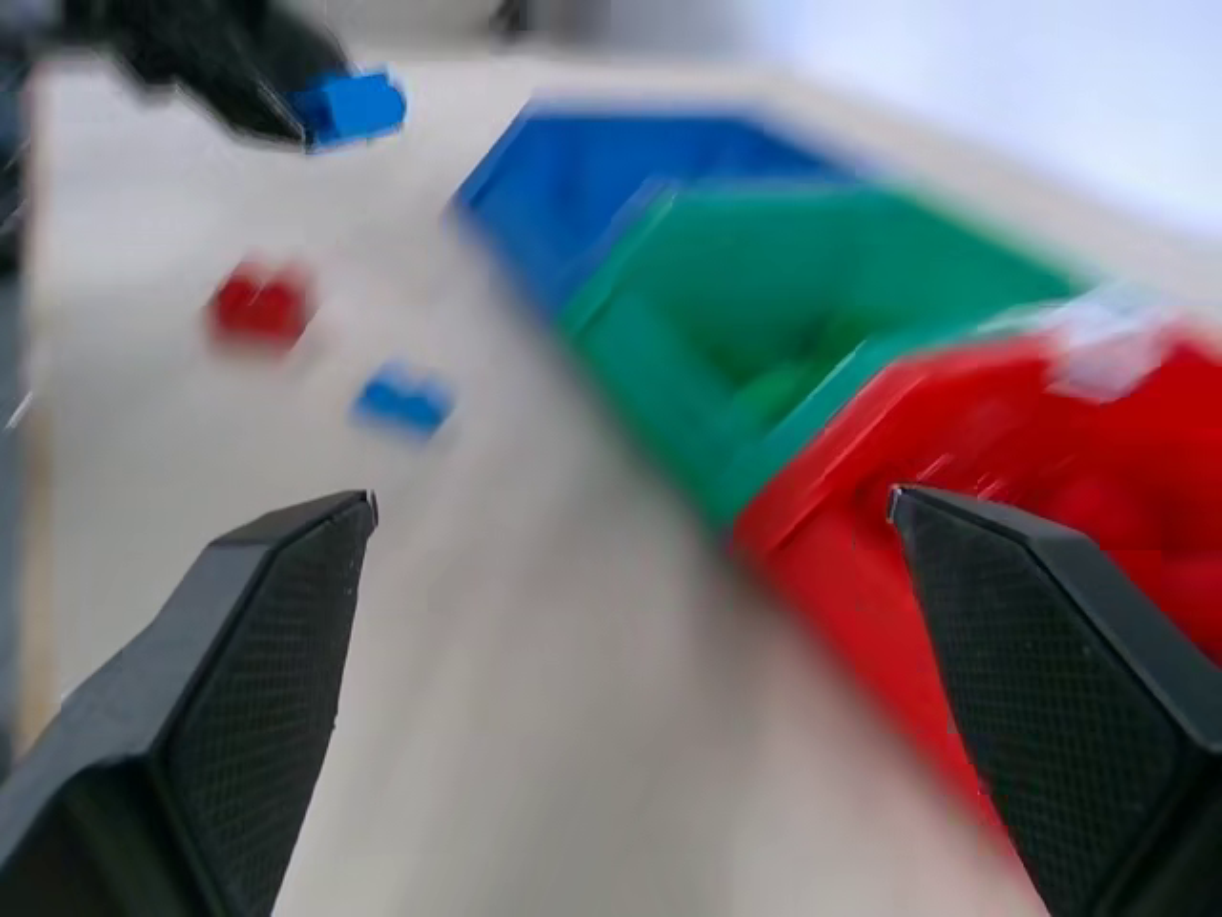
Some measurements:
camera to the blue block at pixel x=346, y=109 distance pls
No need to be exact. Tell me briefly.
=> Roughly 0.23 m from the viewpoint.
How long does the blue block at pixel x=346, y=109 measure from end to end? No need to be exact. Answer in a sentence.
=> I'd say 0.03 m.
